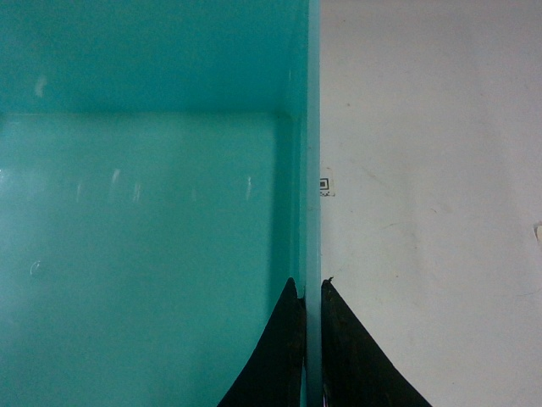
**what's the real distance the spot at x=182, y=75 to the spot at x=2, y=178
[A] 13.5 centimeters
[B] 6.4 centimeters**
A

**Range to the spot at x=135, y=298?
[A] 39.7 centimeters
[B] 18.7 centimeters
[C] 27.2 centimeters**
B

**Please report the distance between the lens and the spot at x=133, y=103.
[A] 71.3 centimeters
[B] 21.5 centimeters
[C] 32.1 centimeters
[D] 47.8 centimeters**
B

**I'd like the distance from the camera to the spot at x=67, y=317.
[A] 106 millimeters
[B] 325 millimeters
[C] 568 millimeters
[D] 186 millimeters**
D

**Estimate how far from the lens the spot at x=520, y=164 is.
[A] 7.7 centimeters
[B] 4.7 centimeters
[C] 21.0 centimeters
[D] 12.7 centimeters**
C

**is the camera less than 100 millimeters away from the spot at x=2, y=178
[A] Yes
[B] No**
B

